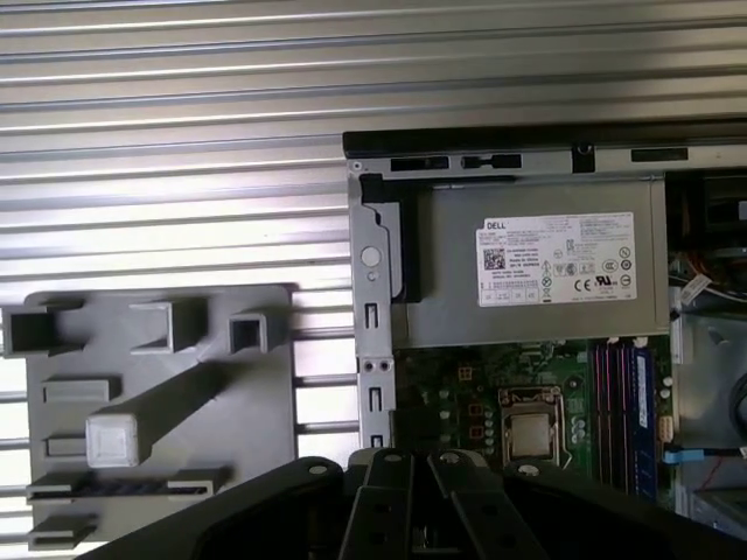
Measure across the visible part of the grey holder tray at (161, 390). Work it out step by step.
Actual size ≈ 21.5 cm
Edges: (29, 421), (292, 412)
Size in the image = √((292 - 29)² + (421 - 412)²) = 263 px
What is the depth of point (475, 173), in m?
0.212
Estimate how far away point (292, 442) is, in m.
0.377
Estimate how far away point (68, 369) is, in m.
0.372
